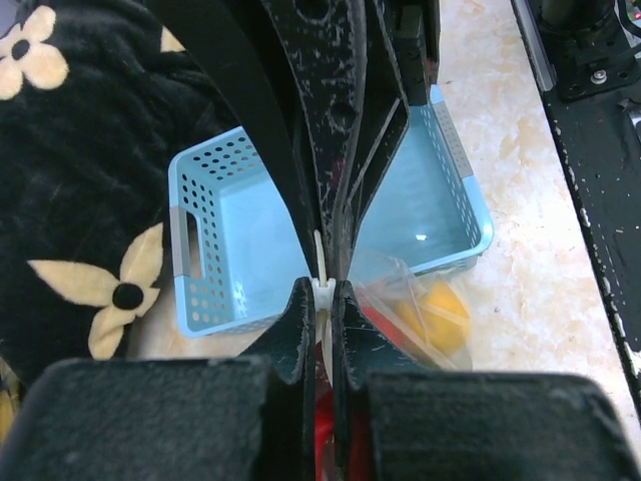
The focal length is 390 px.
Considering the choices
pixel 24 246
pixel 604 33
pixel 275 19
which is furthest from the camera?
pixel 604 33

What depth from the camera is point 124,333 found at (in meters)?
0.432

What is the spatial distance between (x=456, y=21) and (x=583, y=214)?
27.7cm

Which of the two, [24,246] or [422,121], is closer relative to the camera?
[24,246]

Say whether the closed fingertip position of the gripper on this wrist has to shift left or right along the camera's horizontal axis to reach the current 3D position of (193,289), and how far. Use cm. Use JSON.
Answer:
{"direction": "left", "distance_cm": 13.6}

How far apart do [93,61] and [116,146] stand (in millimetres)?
80

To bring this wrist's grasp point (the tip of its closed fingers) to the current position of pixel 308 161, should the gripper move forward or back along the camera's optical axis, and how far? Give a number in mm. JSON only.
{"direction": "back", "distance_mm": 22}

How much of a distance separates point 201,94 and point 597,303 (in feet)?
1.444

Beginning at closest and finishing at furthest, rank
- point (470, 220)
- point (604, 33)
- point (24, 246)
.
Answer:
point (470, 220), point (24, 246), point (604, 33)

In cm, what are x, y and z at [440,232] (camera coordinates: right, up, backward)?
(11.6, 0.8, -39.4)

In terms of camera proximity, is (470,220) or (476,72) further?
(476,72)

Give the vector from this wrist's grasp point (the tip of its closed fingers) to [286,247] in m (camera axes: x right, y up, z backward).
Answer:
(-0.045, 0.012, -0.302)

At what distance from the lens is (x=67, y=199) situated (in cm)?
37.3

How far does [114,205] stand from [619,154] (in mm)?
492

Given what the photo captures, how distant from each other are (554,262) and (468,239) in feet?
0.255

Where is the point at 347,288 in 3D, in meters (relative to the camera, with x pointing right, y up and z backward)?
(0.008, -0.017, -0.144)

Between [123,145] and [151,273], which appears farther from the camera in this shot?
[151,273]

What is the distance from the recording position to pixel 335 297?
13.3cm

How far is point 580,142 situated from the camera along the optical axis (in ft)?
1.232

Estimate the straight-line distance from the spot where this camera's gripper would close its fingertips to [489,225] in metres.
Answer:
0.200

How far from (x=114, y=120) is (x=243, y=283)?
215 mm

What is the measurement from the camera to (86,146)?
0.372 metres

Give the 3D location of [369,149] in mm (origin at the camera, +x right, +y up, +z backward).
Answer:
(16, 33, -142)

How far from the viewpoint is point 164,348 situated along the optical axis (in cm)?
46.9

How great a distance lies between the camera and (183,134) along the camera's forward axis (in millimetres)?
435

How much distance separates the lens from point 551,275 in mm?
353

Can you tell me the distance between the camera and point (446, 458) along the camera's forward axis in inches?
1.18
